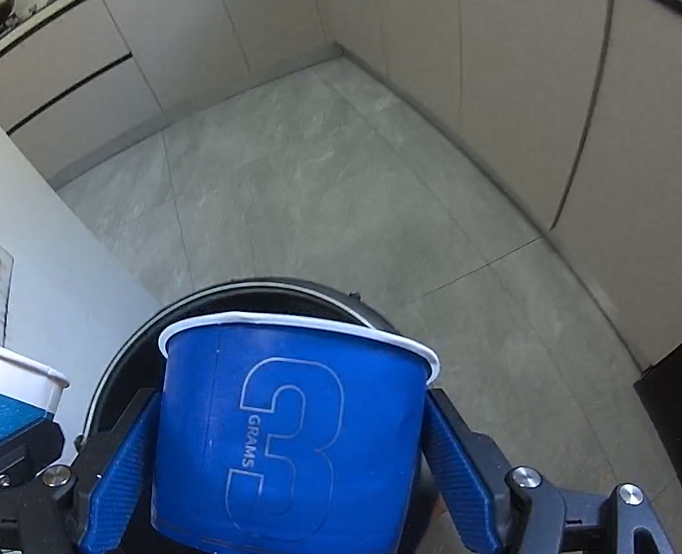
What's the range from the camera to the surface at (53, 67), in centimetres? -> 111.5 cm.
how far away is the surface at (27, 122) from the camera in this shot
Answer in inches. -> 47.9 in.
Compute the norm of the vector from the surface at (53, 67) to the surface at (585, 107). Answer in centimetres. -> 175.2 cm.
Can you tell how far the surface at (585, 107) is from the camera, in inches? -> 24.6 in.
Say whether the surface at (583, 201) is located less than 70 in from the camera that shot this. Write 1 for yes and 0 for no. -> 1
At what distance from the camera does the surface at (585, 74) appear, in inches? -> 22.7 in.
